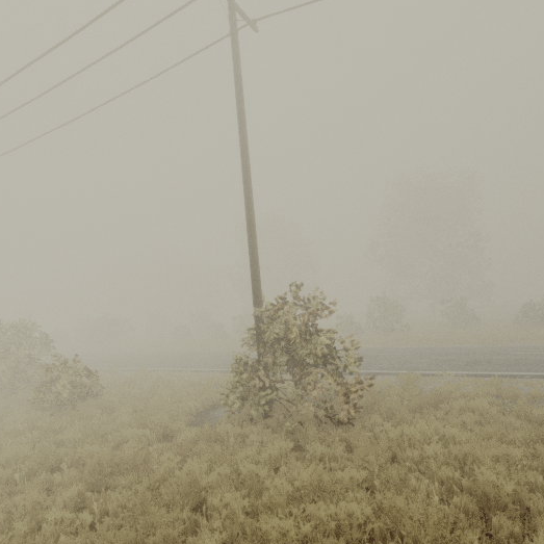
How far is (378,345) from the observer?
22.0 m

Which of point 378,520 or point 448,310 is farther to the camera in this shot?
point 448,310

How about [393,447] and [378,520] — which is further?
[393,447]

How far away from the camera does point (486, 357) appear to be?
13.8 meters

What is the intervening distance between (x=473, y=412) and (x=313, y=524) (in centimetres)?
623

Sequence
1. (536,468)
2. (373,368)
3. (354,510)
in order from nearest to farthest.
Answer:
(354,510) < (536,468) < (373,368)

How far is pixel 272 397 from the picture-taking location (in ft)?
27.3

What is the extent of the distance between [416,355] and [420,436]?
32.2 ft

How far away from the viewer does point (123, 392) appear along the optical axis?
13.1 m

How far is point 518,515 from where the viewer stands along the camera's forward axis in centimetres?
440

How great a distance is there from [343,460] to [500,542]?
8.88ft

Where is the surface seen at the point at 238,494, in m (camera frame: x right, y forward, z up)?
(-0.48, 4.65, -3.23)

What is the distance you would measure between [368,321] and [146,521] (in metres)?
26.7

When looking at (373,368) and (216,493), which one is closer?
(216,493)

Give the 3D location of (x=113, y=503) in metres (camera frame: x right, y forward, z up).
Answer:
(-2.59, 5.37, -3.83)

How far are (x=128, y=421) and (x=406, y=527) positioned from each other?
7496 millimetres

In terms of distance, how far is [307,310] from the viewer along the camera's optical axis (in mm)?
8960

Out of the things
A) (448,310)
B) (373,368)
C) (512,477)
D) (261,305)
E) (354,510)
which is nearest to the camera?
(354,510)

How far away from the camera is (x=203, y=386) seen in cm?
1229

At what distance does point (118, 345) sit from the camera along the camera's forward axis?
3353cm

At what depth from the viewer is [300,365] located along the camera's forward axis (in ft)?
28.6

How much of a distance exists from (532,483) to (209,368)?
14.5 m

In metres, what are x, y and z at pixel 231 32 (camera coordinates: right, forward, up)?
(-1.09, 9.55, 6.50)
